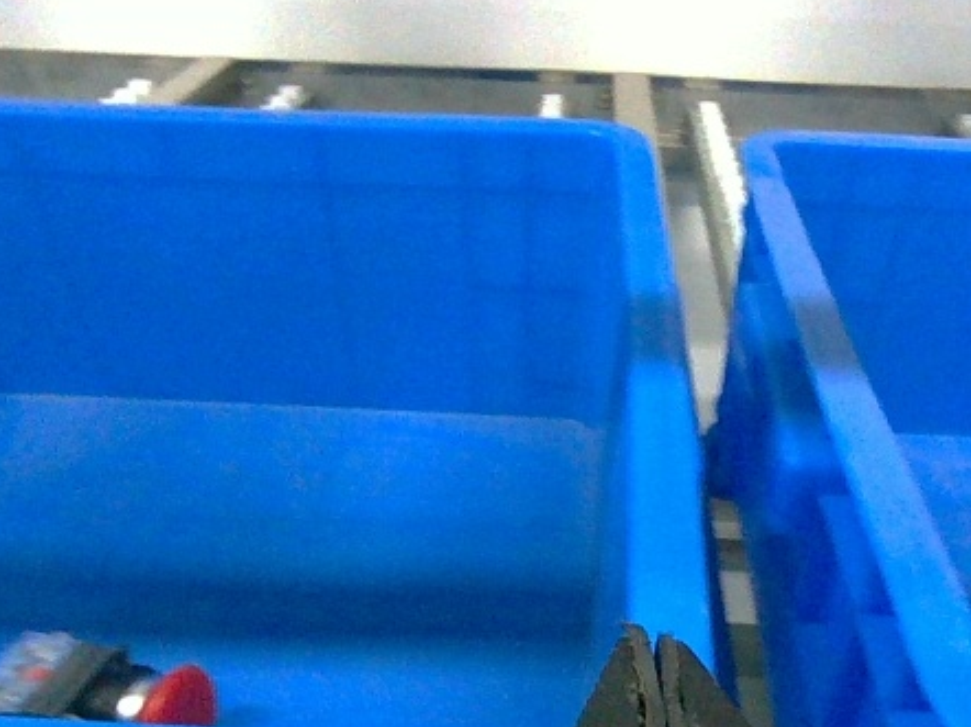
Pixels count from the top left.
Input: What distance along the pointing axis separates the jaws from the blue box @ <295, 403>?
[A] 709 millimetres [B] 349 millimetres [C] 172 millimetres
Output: B
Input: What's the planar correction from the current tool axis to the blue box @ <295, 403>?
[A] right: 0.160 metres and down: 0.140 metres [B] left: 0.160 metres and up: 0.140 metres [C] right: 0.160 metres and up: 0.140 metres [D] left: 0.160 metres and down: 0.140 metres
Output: D
